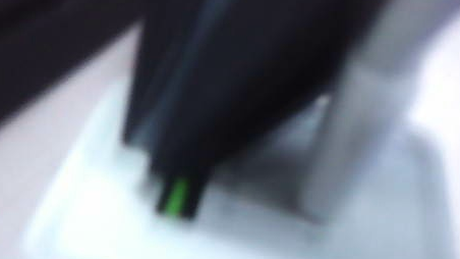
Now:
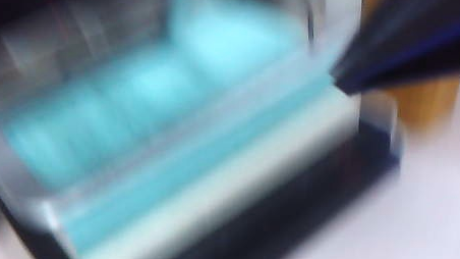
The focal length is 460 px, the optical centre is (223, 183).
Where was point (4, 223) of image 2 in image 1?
out of view
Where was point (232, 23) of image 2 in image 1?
out of view
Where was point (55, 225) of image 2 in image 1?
out of view
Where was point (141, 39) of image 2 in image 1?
out of view
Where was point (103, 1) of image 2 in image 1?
out of view
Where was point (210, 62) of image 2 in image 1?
out of view
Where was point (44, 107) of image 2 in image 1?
out of view
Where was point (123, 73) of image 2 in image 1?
out of view
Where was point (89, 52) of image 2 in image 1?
out of view
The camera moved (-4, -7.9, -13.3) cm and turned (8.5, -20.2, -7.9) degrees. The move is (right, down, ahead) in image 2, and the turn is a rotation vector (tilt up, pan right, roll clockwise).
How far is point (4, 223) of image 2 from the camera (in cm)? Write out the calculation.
Match in image 1: out of view, so can't triangulate
Estimated depth ≈ 42.7 cm
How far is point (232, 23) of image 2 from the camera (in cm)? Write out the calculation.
Match in image 1: out of view, so can't triangulate
Estimated depth ≈ 44.0 cm
